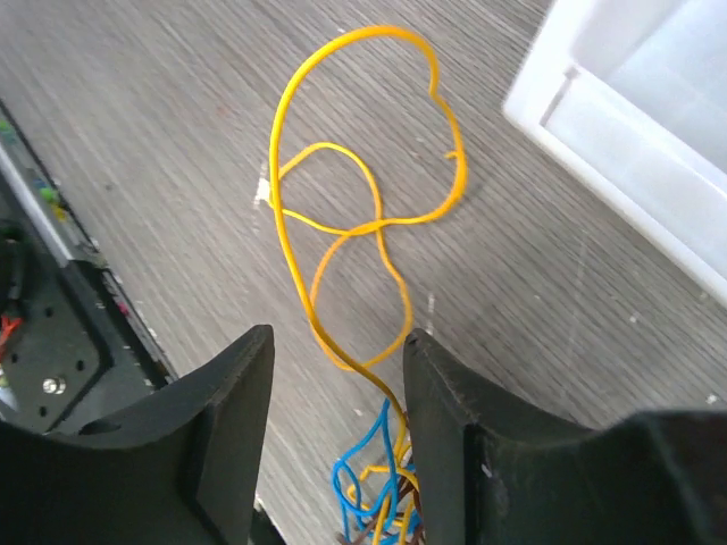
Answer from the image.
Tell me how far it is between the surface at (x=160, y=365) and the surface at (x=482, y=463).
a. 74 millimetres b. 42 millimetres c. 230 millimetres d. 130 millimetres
c.
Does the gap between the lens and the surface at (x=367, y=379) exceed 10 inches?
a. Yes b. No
b.
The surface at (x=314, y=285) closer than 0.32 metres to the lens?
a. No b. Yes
b.
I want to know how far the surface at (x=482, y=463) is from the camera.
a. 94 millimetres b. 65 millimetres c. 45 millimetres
b.
